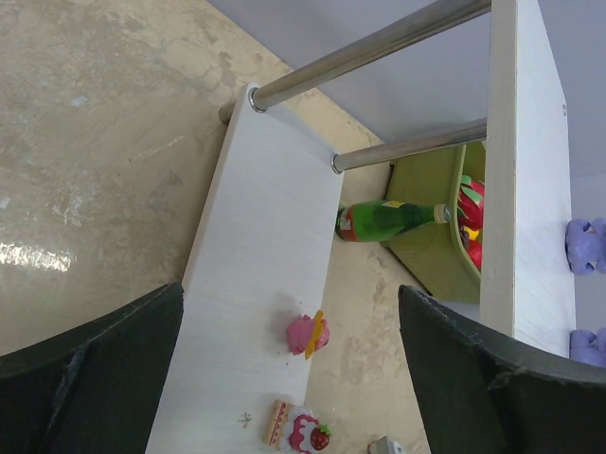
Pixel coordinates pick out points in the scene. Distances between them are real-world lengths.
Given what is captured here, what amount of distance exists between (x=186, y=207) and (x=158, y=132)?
8.9 cm

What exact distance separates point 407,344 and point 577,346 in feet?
0.731

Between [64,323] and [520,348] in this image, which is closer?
[520,348]

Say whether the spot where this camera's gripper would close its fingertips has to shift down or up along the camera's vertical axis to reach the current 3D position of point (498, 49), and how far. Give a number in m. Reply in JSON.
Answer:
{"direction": "up", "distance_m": 0.134}

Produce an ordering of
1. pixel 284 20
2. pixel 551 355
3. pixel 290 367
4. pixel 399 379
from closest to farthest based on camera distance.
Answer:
1. pixel 551 355
2. pixel 290 367
3. pixel 284 20
4. pixel 399 379

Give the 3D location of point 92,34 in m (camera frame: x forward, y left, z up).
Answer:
(0.368, 0.219, 0.198)

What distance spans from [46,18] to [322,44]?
1.104ft

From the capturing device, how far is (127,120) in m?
0.387

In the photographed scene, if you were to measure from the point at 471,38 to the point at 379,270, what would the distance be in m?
0.423

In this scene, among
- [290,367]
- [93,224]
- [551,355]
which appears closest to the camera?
[551,355]

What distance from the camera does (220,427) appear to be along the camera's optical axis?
1.208ft

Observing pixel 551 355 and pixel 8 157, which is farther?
pixel 8 157

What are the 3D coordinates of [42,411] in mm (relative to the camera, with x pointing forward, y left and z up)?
(69, 50, -34)

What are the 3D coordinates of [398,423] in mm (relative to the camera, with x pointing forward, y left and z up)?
(743, -181, -392)

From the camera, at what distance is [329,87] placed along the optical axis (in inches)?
24.83

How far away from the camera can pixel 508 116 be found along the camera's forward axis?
20.2 cm

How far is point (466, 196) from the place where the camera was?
0.801 metres

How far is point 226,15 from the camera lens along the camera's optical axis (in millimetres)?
496

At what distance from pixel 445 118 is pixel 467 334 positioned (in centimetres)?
67.6

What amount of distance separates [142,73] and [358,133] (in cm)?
41.8

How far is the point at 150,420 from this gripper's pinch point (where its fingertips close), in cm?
6.4

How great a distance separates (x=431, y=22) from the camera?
290mm

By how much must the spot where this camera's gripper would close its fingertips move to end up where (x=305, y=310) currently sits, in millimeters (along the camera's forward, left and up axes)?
(325, -3, -79)

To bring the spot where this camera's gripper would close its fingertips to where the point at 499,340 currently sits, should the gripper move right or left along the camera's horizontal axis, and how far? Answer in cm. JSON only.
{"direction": "right", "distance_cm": 5.4}

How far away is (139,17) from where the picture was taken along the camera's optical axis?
1.332 feet

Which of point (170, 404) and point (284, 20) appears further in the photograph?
point (284, 20)

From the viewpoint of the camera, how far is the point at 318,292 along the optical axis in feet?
1.624
